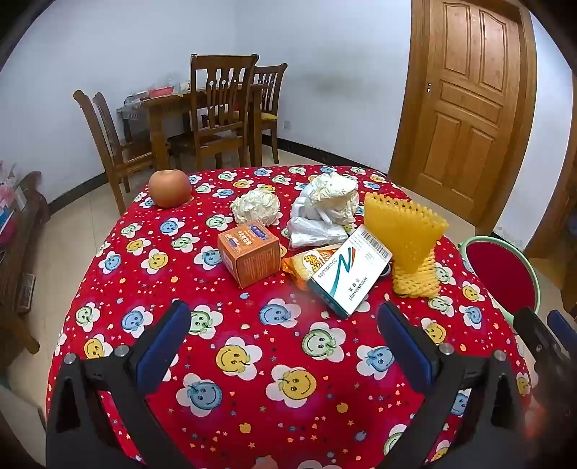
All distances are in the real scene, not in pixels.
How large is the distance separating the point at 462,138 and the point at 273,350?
188.8 cm

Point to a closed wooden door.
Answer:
[465, 108]

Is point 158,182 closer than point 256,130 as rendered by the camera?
Yes

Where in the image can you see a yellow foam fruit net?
(408, 241)

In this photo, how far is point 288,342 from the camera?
0.175 m

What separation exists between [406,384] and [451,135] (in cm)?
184.6

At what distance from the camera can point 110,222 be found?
1259 millimetres

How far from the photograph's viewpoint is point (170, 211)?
32.9 cm

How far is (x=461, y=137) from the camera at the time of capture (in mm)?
1164

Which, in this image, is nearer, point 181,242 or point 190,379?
point 190,379

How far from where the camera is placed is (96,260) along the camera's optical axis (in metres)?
0.226

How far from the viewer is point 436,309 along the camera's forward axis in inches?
7.61

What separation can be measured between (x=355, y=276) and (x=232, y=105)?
123.7 centimetres

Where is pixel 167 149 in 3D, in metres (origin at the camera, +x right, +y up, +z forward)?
(-0.657, 0.494, 1.031)

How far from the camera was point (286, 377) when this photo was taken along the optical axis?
150 millimetres

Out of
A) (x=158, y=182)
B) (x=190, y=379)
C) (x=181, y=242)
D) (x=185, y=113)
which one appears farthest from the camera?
(x=185, y=113)

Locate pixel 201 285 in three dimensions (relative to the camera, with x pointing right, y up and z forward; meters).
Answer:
(-0.089, -0.050, 0.220)

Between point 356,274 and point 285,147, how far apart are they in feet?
7.381

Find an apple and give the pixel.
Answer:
[170, 187]

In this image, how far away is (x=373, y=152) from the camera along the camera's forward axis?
1616 millimetres

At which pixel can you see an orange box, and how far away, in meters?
[250,254], 0.201 meters

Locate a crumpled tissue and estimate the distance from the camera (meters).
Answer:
(255,207), 0.266 meters

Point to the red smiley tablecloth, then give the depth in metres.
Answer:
(252, 325), 0.188 metres
